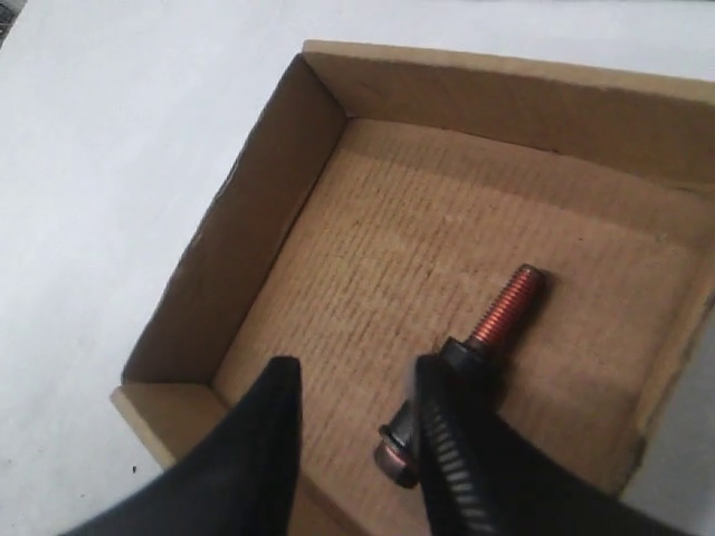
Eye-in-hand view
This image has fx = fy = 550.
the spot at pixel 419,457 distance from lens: 11.2 centimeters.
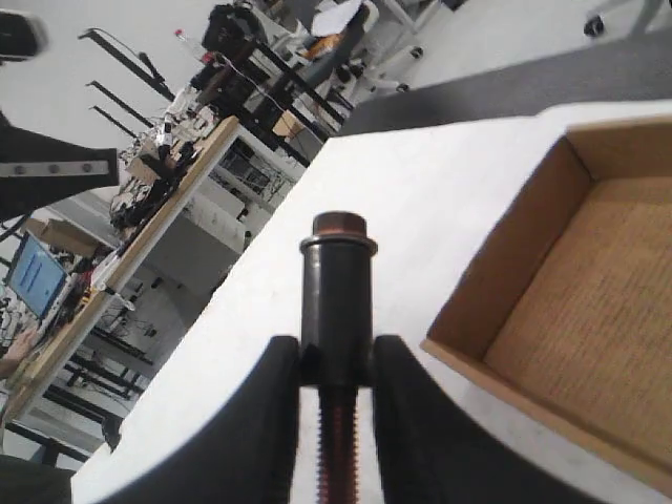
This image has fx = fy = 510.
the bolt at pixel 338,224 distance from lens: 12.6 centimeters.
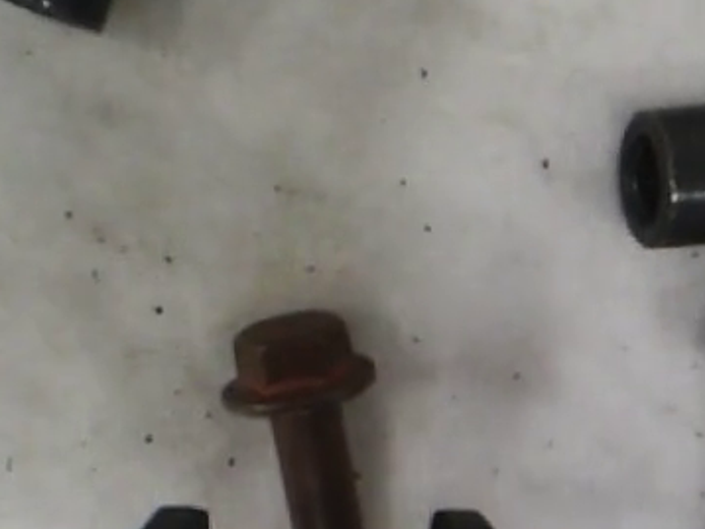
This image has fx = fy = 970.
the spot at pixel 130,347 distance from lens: 13.3 centimeters.
